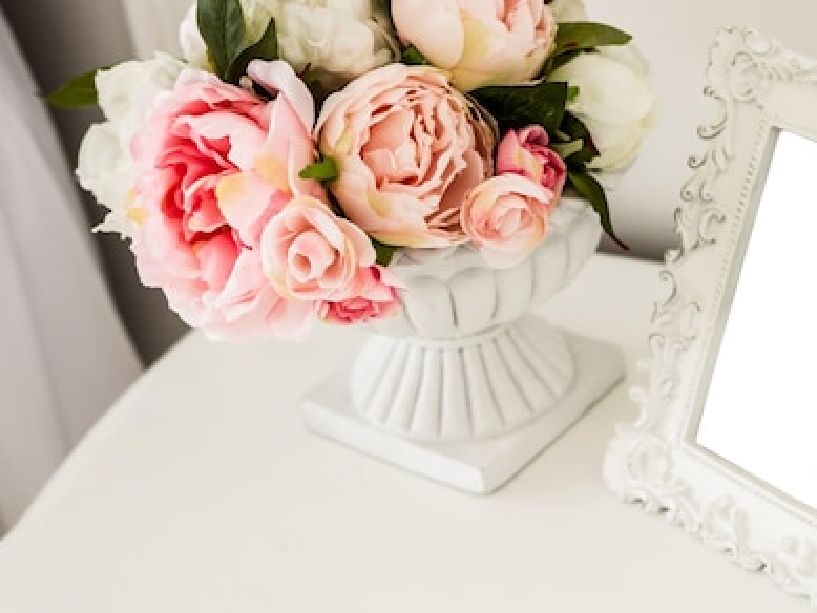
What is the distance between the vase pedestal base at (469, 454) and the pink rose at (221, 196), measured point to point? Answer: 21.8 cm
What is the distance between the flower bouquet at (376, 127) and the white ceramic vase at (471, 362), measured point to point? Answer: 18.7 cm
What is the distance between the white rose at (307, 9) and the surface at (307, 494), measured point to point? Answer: 26.7 cm
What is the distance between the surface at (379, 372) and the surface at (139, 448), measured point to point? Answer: 14.3 cm
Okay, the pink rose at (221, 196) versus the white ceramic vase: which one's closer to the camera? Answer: The pink rose
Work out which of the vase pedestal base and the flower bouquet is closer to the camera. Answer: The flower bouquet
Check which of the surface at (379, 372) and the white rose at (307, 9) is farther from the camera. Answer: The surface at (379, 372)
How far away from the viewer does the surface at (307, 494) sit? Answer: 102.8 cm
